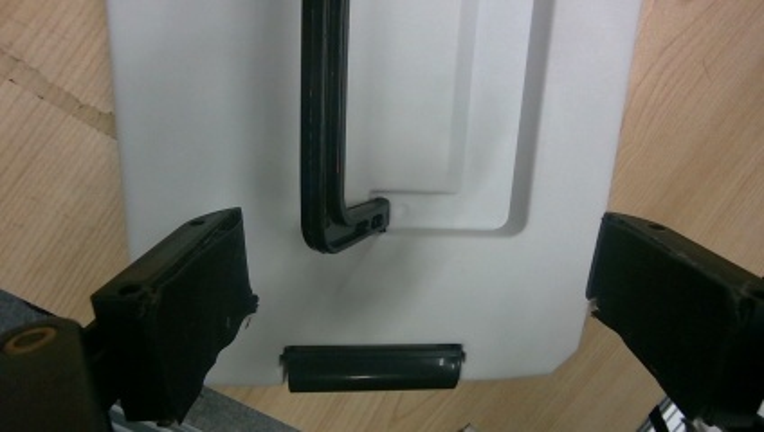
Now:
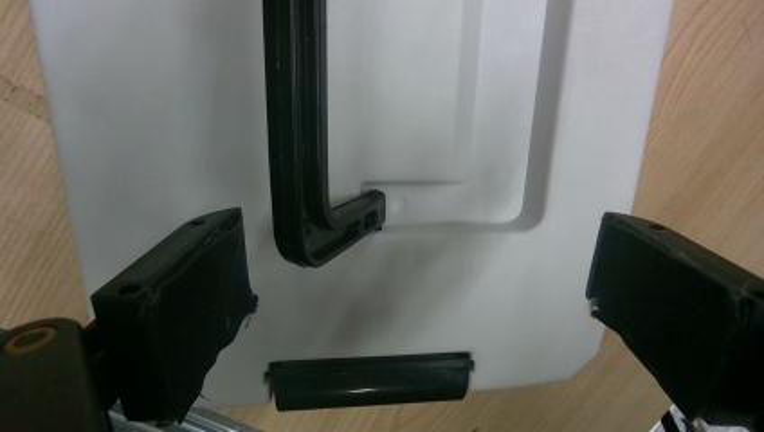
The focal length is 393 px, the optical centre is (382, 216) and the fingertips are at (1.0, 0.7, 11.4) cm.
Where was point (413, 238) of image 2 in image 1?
[412, 240]
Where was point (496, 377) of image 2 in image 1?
[485, 368]
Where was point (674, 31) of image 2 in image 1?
[643, 69]
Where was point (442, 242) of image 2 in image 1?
[437, 244]
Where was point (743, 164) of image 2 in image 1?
[709, 185]
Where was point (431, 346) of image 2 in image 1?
[427, 337]
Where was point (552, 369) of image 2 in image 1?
[535, 363]
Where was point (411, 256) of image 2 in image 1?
[411, 255]
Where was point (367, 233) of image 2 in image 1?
[373, 233]
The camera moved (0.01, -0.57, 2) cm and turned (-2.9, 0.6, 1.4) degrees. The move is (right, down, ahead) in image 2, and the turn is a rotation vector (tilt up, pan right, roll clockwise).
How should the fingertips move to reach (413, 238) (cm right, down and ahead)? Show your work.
Same point in image 1: (412, 240)
Lens distortion: small
Corrected for the turn = (412, 240) rotated by (2.9, -0.6, -1.4) degrees = (408, 219)
Parallax in y = 219 - 238 = -19 px
Pixels from centre = 219 - 216 = 3 px
Depth = (focal length · move down - pixels from centre · move ahead) / parallax = (393 · (-0.57) - 3 · 2) / (-19) = (-224.01 - 6) / (-19) = -230.01 / (-19) = 12.1 cm
Right of the camera = (x - centre x) · depth / focal length = (413 - 382) · 12.1 / 393 = 1.0 cm
Down from the camera = (y - centre y) · depth / focal length = (238 - 216) · 12.1 / 393 = 0.7 cm
Offset = (right, down, depth) - fingertips = (1.0, 0.7, 12.1) - (1.0, 0.7, 11.4) = (0.0, 0.0, 0.7) cm
If I closed now, would that point be between the fingertips? maybe
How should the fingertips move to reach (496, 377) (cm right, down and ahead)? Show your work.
Same point in image 1: (485, 368)
Lens distortion: small
Corrected for the turn = (485, 368) rotated by (2.9, -0.6, -1.4) degrees = (482, 343)
Parallax in y = 343 - 377 = -34 px
Pixels from centre = 343 - 216 = 127 px
Depth = (focal length · move down - pixels from centre · move ahead) / parallax = (393 · (-0.57) - 127 · 2) / (-34) = (-224.01 - 254) / (-34) = -478.01 / (-34) = 14.1 cm
Right of the camera = (x - centre x) · depth / focal length = (496 - 382) · 14.1 / 393 = 4.1 cm
Down from the camera = (y - centre y) · depth / focal length = (377 - 216) · 14.1 / 393 = 5.8 cm
Offset = (right, down, depth) - fingertips = (4.1, 5.8, 14.1) - (1.0, 0.7, 11.4) = (3.1, 5.1, 2.7) cm
If I closed now, would that point be between the fingertips? no
